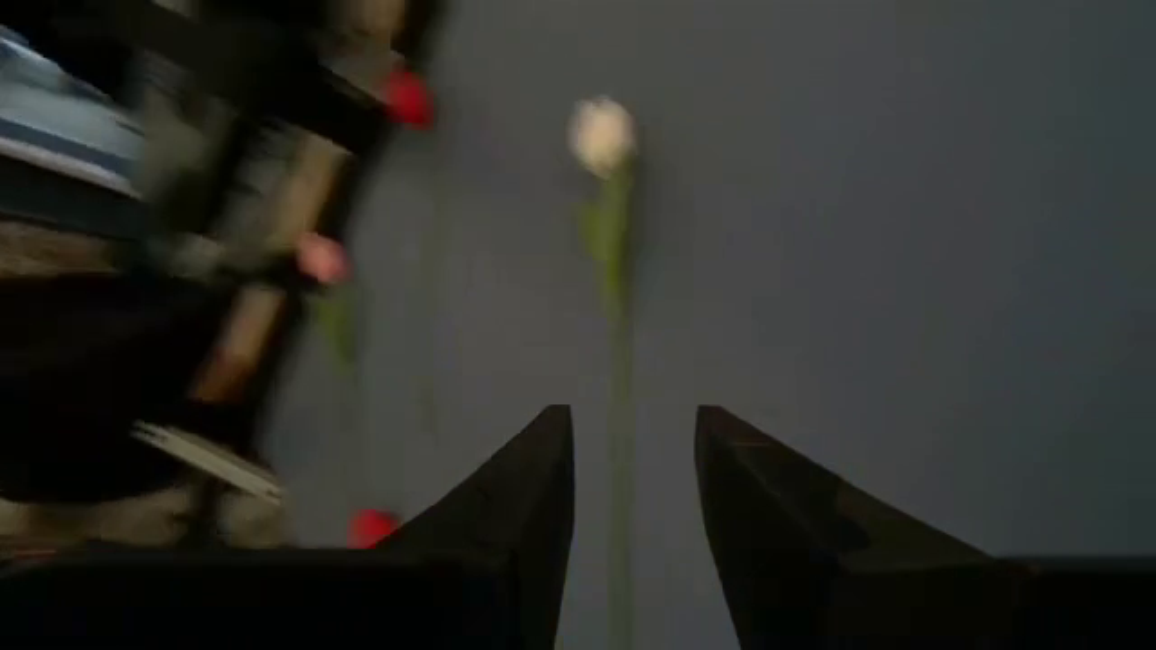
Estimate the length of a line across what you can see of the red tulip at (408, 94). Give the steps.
Real span ≈ 4.8 cm
Endpoints: (408, 71), (408, 123)
Apparent span = 123 − 71 = 52 px
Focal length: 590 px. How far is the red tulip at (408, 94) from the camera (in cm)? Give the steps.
Depth = focal length × real span / apparent span = 590 × 4.8 / 52 = 54.5 cm
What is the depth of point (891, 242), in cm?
25.4
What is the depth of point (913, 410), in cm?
23.5
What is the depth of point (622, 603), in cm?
30.6
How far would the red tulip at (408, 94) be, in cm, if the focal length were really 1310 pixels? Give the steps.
Depth = focal length × real span / apparent span = 1310 × 4.8 / 52 = 120.9 cm
